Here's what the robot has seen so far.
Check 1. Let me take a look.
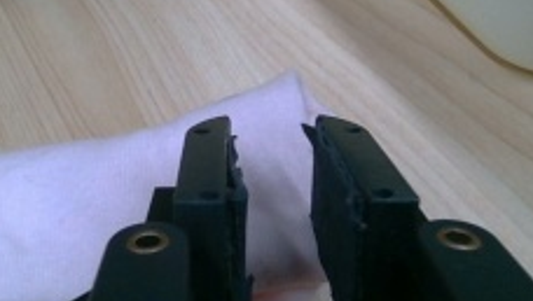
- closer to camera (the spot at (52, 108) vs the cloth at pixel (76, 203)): the cloth at pixel (76, 203)
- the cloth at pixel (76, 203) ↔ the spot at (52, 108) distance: 5.2 centimeters
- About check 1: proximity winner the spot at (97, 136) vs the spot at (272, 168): the spot at (272, 168)
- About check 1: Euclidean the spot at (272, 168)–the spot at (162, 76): 6.6 centimeters
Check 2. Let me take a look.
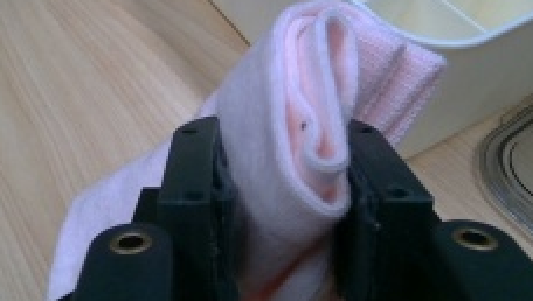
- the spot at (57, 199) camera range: 20.2 centimeters
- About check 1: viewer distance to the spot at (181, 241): 6.8 centimeters
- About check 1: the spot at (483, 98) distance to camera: 17.2 centimeters
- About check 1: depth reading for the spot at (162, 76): 16.4 centimeters
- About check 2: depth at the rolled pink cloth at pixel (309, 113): 8.2 centimeters
